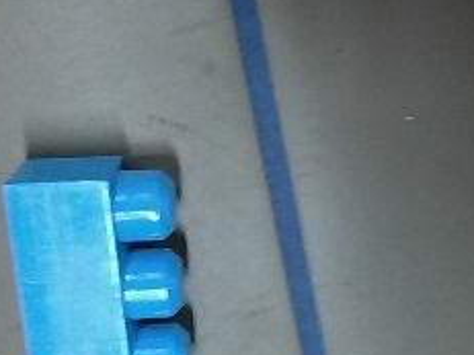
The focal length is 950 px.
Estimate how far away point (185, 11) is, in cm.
35.1
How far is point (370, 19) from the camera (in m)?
0.36
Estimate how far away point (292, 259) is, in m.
0.38
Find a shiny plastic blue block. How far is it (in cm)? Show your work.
Location: (97, 296)
Opposite edges: (19, 291), (180, 276)
Size in pixels = √((180 − 19)² + (291 − 276)²) = 162 px
Real size ≈ 5.8 cm
Depth = focal length × real size ÷ size in pixels = 950 × 5.8 ÷ 162 = 34.0 cm
